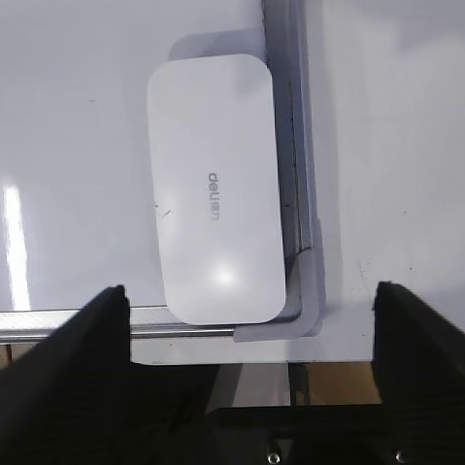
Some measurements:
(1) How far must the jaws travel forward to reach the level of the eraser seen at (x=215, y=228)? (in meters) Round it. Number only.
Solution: 0.10
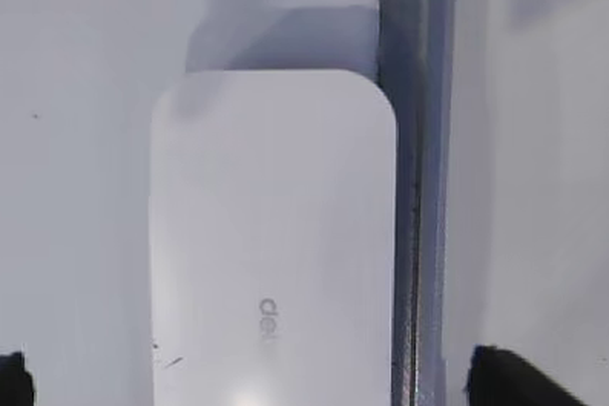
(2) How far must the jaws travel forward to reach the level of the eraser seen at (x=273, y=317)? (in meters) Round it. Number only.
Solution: 0.06
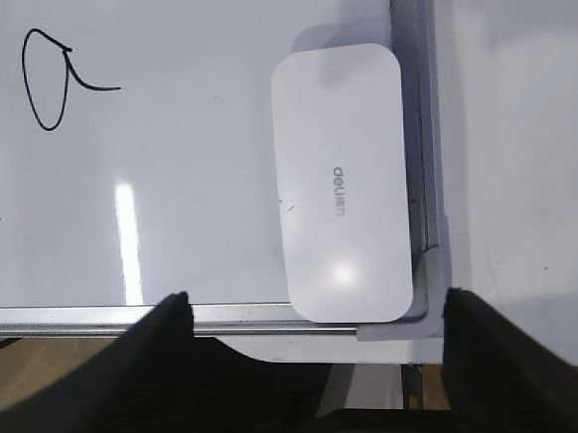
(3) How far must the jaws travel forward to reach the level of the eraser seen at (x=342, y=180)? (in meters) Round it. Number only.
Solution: 0.11
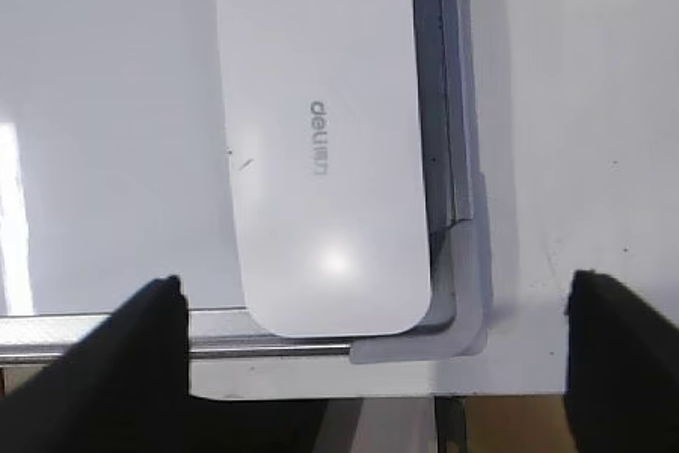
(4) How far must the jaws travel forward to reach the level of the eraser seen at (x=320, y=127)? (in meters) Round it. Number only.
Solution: 0.11
